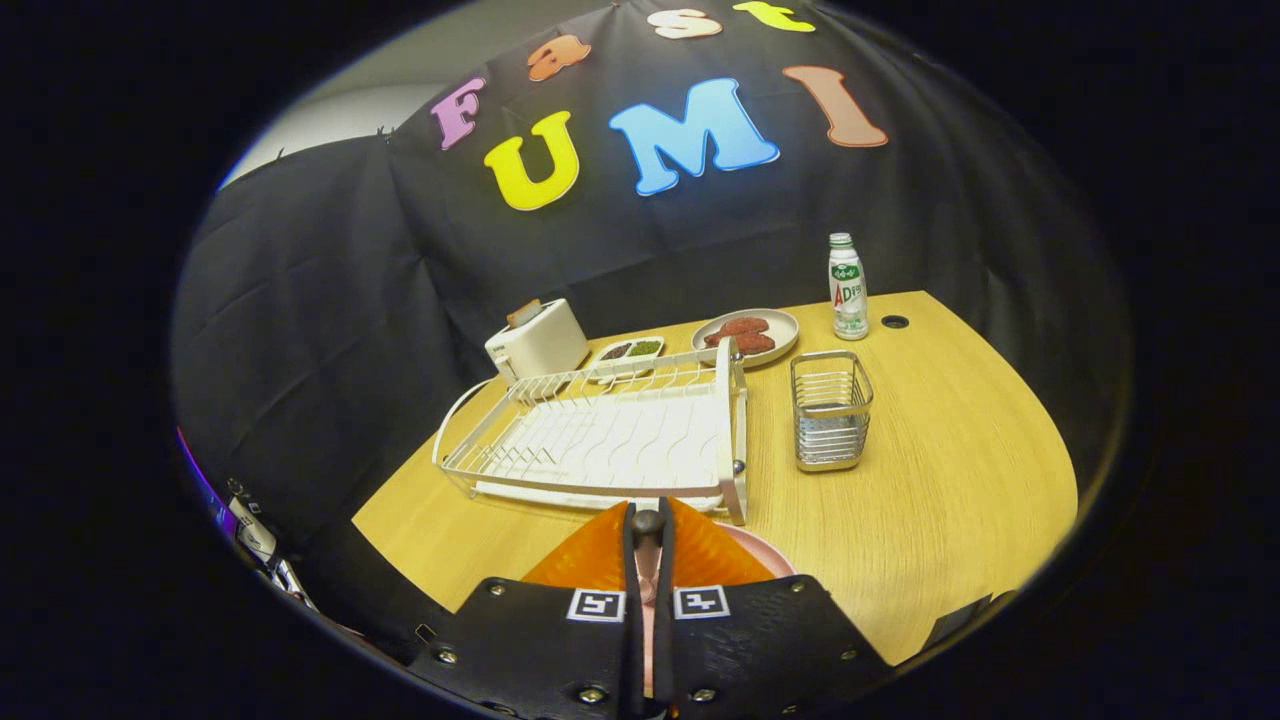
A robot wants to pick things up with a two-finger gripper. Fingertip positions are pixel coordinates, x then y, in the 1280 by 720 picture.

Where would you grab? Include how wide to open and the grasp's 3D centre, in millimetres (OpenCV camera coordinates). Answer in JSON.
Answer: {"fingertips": [[788, 432], [871, 431]], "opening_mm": 90, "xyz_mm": [185, 70, 294]}

